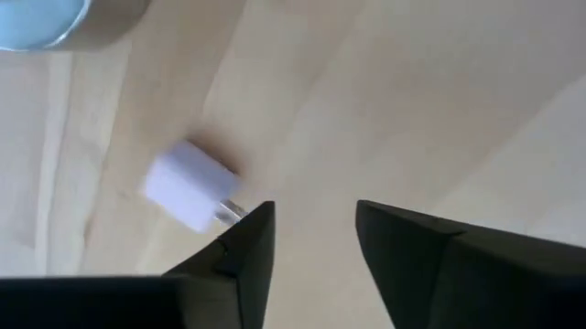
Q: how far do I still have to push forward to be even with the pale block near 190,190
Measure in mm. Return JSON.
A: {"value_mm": 69}
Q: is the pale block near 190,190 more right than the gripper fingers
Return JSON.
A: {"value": false}
